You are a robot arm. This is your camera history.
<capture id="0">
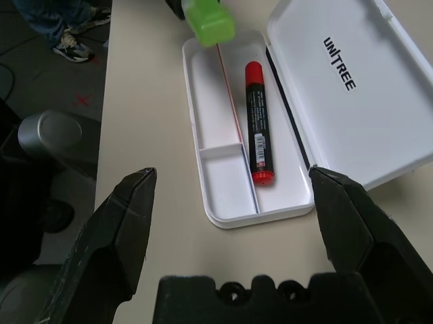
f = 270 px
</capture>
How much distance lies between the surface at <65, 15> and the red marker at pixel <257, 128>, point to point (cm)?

151.6 centimetres

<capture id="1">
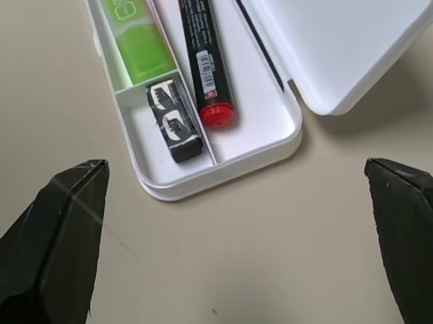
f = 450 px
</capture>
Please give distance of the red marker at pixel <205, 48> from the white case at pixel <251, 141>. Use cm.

5.7 centimetres

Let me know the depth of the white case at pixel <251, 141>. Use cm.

22.6 centimetres

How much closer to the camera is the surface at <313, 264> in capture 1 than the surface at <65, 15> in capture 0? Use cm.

111.4 centimetres

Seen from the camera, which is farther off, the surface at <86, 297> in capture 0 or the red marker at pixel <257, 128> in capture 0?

The red marker at pixel <257, 128> in capture 0

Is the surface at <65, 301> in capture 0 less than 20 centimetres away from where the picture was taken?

Yes

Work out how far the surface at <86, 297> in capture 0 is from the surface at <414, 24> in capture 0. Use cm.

36.5 centimetres

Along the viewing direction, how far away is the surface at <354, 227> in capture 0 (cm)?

8.5 centimetres

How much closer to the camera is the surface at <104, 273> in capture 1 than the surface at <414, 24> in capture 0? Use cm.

6.6 centimetres

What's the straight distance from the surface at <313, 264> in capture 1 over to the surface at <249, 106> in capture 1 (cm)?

8.5 centimetres

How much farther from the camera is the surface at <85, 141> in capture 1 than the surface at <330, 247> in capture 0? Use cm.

13.8 centimetres

